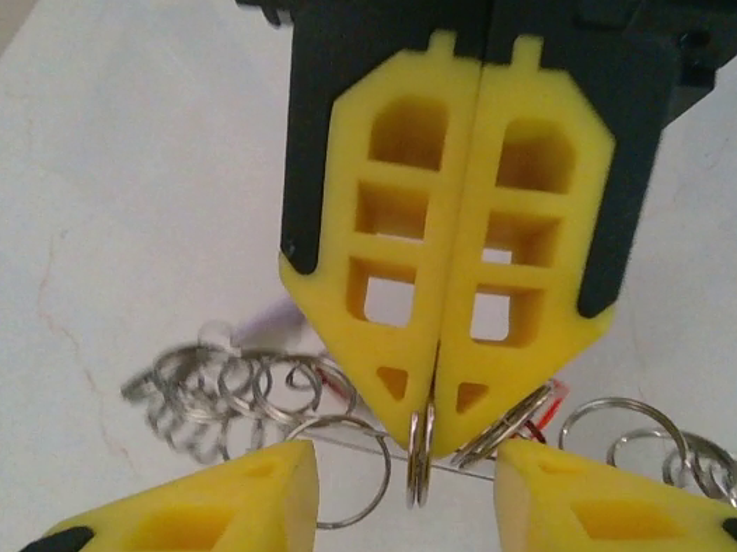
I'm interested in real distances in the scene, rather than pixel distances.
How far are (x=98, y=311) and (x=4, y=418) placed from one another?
83 mm

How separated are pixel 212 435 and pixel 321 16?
0.855ft

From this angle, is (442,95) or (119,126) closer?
(442,95)

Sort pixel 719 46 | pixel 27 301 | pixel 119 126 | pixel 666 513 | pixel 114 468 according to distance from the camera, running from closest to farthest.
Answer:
1. pixel 666 513
2. pixel 719 46
3. pixel 114 468
4. pixel 27 301
5. pixel 119 126

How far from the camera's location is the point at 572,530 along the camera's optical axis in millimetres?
62

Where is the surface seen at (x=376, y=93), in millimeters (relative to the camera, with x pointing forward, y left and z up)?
(78, -1, 26)

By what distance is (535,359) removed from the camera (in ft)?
0.280

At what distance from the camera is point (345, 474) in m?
0.260

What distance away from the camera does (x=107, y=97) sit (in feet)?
1.617

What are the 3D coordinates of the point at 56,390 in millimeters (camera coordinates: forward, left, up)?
(349, 192, -70)

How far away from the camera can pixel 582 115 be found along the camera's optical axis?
7.5 centimetres

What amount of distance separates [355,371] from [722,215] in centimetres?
24.3

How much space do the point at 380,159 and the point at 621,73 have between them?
0.119 ft

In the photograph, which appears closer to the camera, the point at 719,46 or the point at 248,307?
the point at 719,46

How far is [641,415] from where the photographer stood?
22.7 centimetres

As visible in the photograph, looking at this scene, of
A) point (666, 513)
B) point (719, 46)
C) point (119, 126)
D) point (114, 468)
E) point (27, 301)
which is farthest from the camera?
point (119, 126)

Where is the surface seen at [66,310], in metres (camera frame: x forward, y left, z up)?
(0.380, 0.203, -0.023)

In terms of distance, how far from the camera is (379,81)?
0.254ft

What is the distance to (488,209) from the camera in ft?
0.262

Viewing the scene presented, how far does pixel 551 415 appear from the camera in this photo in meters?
0.235

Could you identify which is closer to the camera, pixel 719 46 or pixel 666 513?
pixel 666 513

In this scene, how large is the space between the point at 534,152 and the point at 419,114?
0.064ft

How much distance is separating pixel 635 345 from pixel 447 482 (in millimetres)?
104
